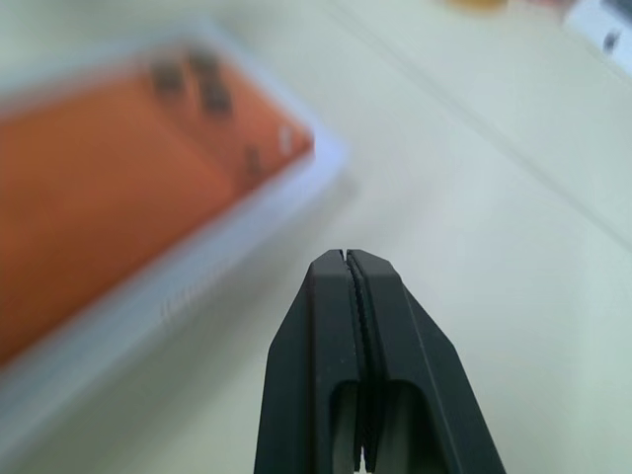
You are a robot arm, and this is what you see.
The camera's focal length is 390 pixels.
- How far away from the viewer does point (x=399, y=352) sit (mm)? No need to be exact.
- 62 millimeters
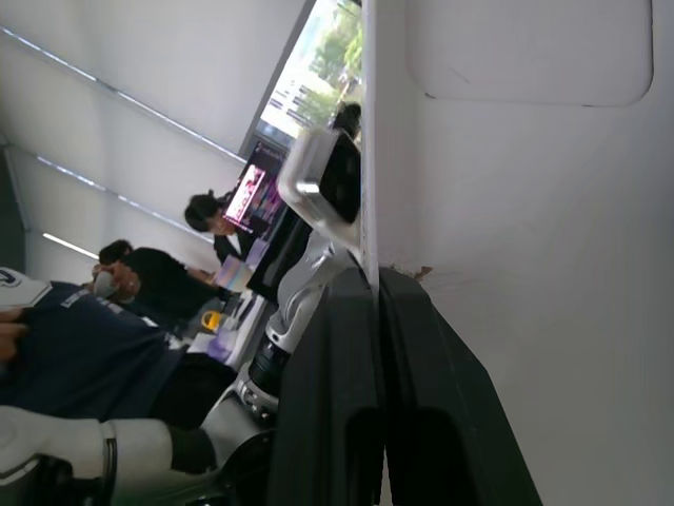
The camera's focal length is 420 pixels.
- How far away from the viewer does point (x=36, y=338) sit (mm)? No need to be exact.
- 891 millimeters
